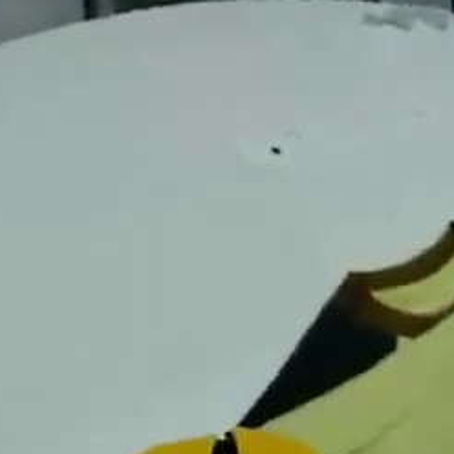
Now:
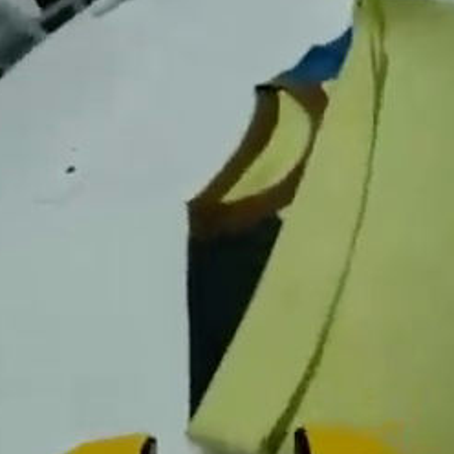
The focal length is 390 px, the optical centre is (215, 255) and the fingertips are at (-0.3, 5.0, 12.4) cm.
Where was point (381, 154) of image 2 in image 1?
out of view
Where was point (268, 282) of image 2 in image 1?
[355, 385]
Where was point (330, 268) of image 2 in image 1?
[404, 401]
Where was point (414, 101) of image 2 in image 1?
out of view
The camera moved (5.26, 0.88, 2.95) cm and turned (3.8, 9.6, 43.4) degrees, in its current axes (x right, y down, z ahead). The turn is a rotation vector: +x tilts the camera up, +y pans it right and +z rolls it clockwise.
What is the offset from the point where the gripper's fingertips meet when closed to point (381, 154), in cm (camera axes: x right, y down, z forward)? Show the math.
Same point in image 1: out of view, so can't triangulate
Estimated depth ≈ 19.3 cm
Right of the camera ≈ 9.0 cm
Down from the camera ≈ -5.5 cm
Offset = (right, down, depth) - fingertips = (9.0, -5.5, 19.3) - (-0.3, 5.0, 12.4) = (9.3, -10.5, 6.9) cm
Would the fingertips close on that exact spot? no
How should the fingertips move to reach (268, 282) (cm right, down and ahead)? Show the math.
Same point in image 1: (355, 385)
Lens distortion: too large to triangulate
Estimated depth ≈ 16.8 cm
Right of the camera = (x - centre x) * depth / focal length = (268 - 215) * 16.8 / 390 = 2.3 cm
Down from the camera = (y - centre y) * depth / focal length = (282 - 255) * 16.8 / 390 = 1.2 cm
Offset = (right, down, depth) - fingertips = (2.3, 1.2, 16.8) - (-0.3, 5.0, 12.4) = (2.6, -3.8, 4.4) cm
Would the fingertips close on that exact spot? no
